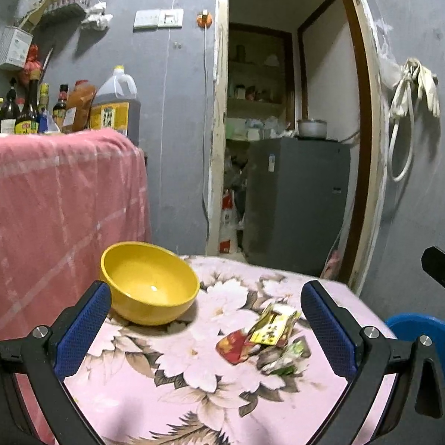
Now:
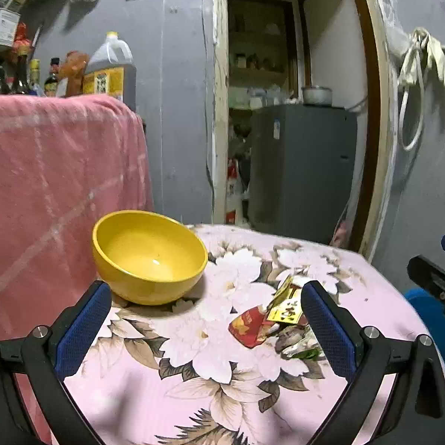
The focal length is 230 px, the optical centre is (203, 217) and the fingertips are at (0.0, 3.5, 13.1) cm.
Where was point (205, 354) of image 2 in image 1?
[194, 367]
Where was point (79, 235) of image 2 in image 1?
[88, 261]
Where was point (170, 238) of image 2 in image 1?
[166, 268]
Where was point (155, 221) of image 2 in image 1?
[154, 252]
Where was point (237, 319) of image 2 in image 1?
[223, 339]
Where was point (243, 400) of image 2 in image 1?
[225, 406]
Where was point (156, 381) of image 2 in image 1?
[152, 388]
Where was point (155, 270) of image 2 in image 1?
[152, 295]
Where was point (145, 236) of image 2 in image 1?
[144, 266]
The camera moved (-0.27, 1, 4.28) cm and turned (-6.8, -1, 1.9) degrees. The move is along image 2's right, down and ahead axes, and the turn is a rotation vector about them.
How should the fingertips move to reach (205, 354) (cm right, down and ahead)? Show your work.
Match in image 1: (194, 367)
Lens distortion: too large to triangulate
Depth ≈ 19.5 cm
Right of the camera ≈ 0.1 cm
Down from the camera ≈ 13.3 cm
From the fingertips = (right, down, depth) − fingertips = (0.1, 13.3, 19.5) − (0.0, 3.5, 13.1) = (0.1, 9.8, 6.4) cm
Between the fingers? no
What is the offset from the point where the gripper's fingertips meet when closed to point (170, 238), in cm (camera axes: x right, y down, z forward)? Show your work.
Match in image 1: (166, 268)
Lens distortion: small
With the camera's turn undone = (166, 268) rotated by (6.8, 1, -1.9) degrees = (172, 241)
Parallax in y = 241 − 238 = 3 px, too small to triangulate
Depth ≈ 32.5 cm
Right of the camera = (x − centre x) × depth / focal length = (170 − 203) × 32.5 / 230 = -4.7 cm
Down from the camera = (y − centre y) × depth / focal length = (238 − 217) × 32.5 / 230 = 3.0 cm
From the fingertips = (right, down, depth) − fingertips = (-4.7, 3.0, 32.5) − (0.0, 3.5, 13.1) = (-4.7, -0.5, 19.4) cm
Between the fingers? no
